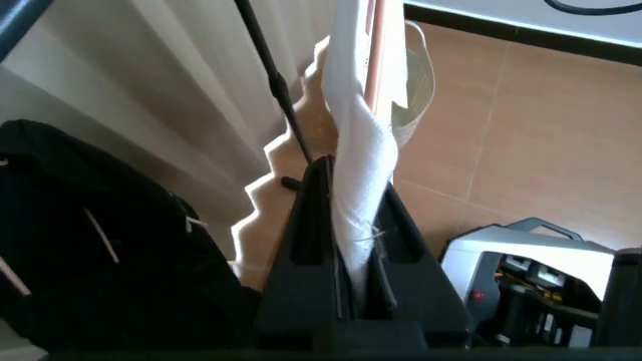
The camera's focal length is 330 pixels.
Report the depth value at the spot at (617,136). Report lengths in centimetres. 125.4
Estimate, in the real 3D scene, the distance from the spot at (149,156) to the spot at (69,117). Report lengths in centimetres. 21.4
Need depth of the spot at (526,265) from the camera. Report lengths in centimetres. 100.3
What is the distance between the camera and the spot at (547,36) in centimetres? 137.5
